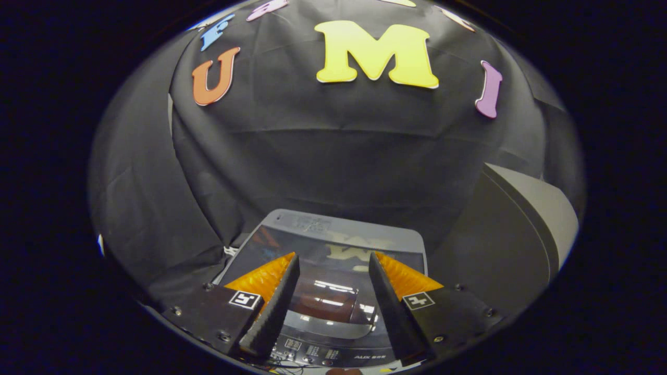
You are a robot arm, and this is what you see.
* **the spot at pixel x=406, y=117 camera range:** 29 cm
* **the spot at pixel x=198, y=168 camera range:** 39 cm
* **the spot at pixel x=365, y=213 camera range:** 46 cm
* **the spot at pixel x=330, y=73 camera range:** 24 cm
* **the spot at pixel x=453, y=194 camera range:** 37 cm
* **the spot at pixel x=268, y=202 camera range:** 50 cm
